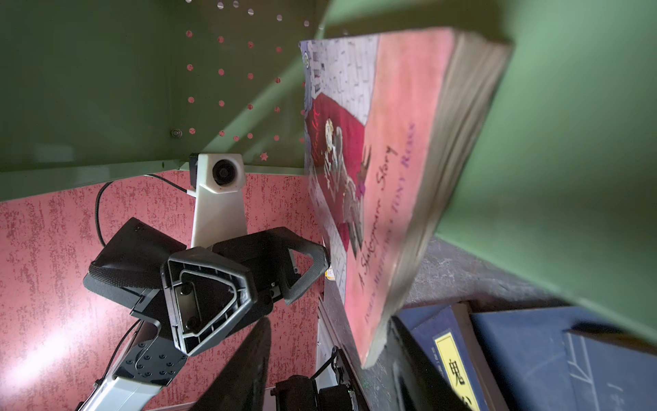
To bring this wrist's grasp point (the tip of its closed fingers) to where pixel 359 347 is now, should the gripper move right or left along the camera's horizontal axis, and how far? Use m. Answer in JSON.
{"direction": "right", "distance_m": 0.017}

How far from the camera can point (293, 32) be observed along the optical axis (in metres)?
0.266

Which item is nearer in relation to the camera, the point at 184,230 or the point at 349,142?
the point at 349,142

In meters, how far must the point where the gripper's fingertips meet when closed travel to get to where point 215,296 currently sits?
0.101

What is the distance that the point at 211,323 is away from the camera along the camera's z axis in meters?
0.147

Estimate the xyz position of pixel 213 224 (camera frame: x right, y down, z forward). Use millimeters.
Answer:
(-97, 19, 201)

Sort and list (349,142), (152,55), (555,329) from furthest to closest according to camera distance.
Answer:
(152,55)
(555,329)
(349,142)

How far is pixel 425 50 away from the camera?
0.054 m

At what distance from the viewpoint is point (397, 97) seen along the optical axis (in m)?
0.068

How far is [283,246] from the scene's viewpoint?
0.206 metres

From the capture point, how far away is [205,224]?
0.197m

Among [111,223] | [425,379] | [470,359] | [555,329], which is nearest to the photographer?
[425,379]

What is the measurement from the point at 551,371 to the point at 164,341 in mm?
314

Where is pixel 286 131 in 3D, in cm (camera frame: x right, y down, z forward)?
(-4.6, -8.0, 28.2)

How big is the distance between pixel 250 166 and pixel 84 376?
2.530ft

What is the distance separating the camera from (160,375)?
0.247 meters

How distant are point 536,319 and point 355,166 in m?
0.151

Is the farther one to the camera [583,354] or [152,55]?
[152,55]

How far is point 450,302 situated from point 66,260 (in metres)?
0.810

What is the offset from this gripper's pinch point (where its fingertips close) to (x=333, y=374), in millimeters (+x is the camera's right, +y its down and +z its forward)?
(20, 327, 443)

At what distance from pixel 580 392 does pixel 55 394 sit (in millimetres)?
998

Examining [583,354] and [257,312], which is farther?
[257,312]

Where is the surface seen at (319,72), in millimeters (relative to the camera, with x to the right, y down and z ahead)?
(-3, -83, 158)

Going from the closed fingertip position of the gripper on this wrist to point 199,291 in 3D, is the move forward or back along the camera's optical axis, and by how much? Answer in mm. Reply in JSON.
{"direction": "forward", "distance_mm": 63}

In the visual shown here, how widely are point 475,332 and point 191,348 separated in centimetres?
21.0

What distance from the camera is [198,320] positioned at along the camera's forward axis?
0.157 m

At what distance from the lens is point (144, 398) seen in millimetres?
257
